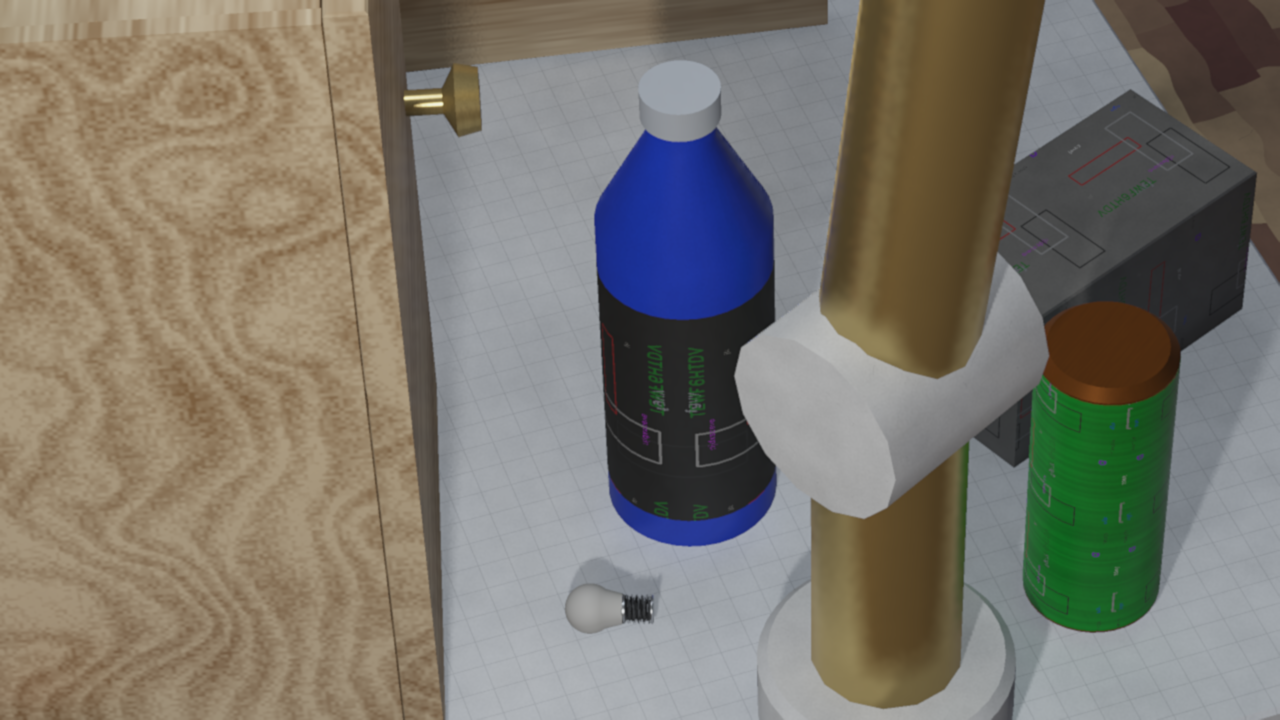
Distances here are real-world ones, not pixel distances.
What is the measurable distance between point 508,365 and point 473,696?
0.585 ft

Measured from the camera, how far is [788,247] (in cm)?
165.2

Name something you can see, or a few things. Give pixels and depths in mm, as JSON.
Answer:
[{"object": "bulb", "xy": [605, 608], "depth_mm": 1490}]

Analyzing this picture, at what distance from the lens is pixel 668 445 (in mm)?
1493

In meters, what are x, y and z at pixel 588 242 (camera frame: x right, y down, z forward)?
(-0.022, -0.050, 1.658)

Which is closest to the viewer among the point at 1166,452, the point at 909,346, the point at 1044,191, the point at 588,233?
the point at 909,346

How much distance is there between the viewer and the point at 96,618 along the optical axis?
1.39 metres

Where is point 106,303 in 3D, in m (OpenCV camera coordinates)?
(-0.176, -0.019, 1.279)

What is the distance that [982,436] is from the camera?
5.126ft

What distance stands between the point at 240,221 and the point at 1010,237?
0.40 m

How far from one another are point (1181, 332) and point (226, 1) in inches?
20.76

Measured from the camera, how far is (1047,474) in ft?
4.73

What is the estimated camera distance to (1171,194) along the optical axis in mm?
1553

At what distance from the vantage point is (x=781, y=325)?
131.2cm

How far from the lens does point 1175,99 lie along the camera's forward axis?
310.5cm

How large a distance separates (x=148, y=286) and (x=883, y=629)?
302 mm

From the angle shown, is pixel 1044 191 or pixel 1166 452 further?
pixel 1044 191
